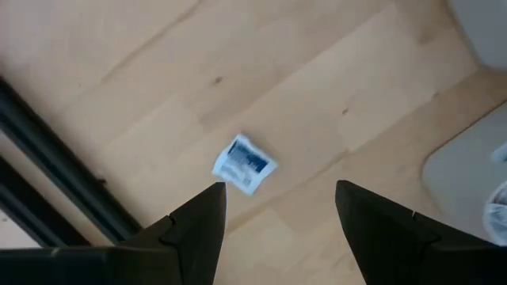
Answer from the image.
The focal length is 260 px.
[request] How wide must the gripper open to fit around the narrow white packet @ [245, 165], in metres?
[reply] 0.05 metres.
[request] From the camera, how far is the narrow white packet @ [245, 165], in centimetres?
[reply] 24 centimetres.
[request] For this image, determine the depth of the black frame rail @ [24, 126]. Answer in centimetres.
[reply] 21 centimetres.
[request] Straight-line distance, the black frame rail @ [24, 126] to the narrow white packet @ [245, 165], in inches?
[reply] 8 inches.
